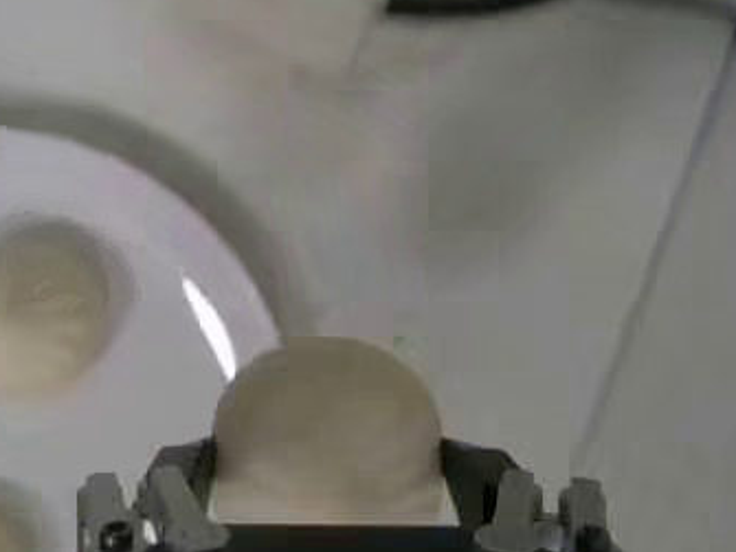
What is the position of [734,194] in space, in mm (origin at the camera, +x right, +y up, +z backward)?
(228, 51, -473)

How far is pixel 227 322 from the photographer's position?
0.411 metres

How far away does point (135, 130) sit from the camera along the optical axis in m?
0.409

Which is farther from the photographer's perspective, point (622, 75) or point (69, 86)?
point (622, 75)

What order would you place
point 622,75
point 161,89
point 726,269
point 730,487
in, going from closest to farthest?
point 730,487, point 161,89, point 726,269, point 622,75

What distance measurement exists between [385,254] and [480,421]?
0.130m

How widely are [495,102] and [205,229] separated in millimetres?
208

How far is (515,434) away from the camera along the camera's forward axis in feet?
1.631

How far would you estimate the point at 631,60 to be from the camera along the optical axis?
51.2 centimetres

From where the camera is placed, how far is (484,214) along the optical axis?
48.3cm

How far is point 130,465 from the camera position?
1.350 feet

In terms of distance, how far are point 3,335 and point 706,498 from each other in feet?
1.262

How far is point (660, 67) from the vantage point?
1.705ft

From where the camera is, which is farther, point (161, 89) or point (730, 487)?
point (161, 89)

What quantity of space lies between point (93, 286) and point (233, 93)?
0.141 metres

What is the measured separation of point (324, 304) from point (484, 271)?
4.37 inches

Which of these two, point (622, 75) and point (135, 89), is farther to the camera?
point (622, 75)

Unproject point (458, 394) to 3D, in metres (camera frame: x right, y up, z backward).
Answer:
(0.058, -0.078, -0.483)

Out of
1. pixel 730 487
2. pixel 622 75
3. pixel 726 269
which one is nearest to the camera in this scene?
pixel 730 487

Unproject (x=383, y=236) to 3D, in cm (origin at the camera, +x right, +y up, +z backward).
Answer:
(0.9, 2.5, -46.2)

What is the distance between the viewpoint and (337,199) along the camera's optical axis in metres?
0.451

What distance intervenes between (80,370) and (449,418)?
0.779 ft

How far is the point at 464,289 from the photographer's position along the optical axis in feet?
1.578
